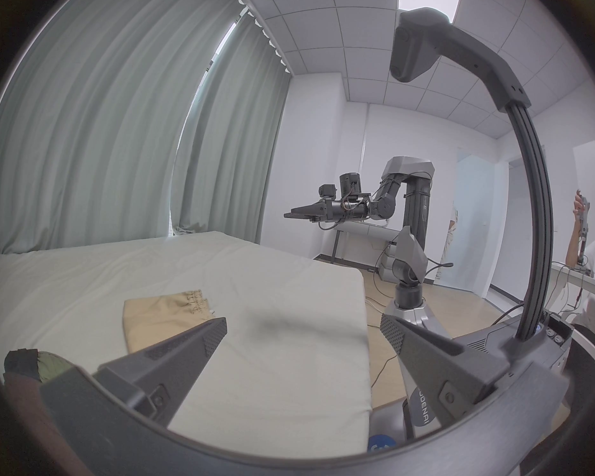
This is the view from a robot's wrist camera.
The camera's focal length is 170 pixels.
What's the length of the vector from the point at <268, 102> to the point at <277, 259> in mm? Roughly is fine. Reply in plain English.
The vector from the point at <268, 102> to the point at <277, 259> has a length of 2018 mm.
Which is closer to the camera if you compare the point at <277, 259> and the point at <268, 102>? Reply in plain English.
Of the point at <277, 259> and the point at <268, 102>, the one in front from the camera's view is the point at <277, 259>.
What's the depth to the point at <412, 120> in mm? Roughly is fine. Reply in plain English.
The point at <412, 120> sits 2111 mm from the camera.
Next: the point at <180, 148> or the point at <338, 365>, which is closer to the camera? Reply in plain English.
For the point at <180, 148> versus the point at <338, 365>, closer to the camera is the point at <338, 365>.
What's the range from the camera to the point at <254, 295> in mm? Roughly is fine. Reply in plain English.
The estimated depth of the point at <254, 295> from the camera is 622 mm.
How far back from the lens is the point at <224, 247> in mm? Roughly is fine. Reply in plain English.
Seen from the camera, the point at <224, 247> lies at a depth of 1175 mm.
